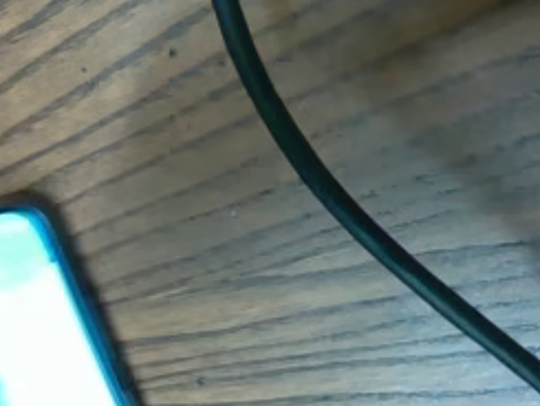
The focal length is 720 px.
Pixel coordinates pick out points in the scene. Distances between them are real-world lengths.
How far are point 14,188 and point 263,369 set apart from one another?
0.080m

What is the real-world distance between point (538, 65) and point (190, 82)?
6.9 centimetres

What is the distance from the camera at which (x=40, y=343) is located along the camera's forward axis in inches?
7.37

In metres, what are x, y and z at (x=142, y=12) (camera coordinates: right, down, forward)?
(-0.028, -0.041, 0.153)

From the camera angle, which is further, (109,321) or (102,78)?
(109,321)

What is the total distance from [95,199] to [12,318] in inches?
1.70

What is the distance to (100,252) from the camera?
181mm

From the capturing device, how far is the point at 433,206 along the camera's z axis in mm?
157

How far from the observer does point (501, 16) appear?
0.455 ft

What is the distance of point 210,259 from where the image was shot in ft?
0.572

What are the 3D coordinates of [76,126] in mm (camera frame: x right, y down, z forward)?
(-47, -18, 168)

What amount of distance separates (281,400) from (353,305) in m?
0.036

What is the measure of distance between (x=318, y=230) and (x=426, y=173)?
27 mm

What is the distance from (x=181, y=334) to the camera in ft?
0.609

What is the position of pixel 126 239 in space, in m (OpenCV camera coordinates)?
(-0.037, 0.009, 0.178)

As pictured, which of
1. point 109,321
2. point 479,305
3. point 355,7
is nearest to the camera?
point 355,7

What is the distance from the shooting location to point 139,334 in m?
0.189

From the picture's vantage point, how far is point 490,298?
0.162 m

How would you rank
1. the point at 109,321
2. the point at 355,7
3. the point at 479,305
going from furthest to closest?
1. the point at 109,321
2. the point at 479,305
3. the point at 355,7

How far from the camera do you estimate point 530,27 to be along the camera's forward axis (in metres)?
0.138

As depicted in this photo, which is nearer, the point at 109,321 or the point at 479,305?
the point at 479,305
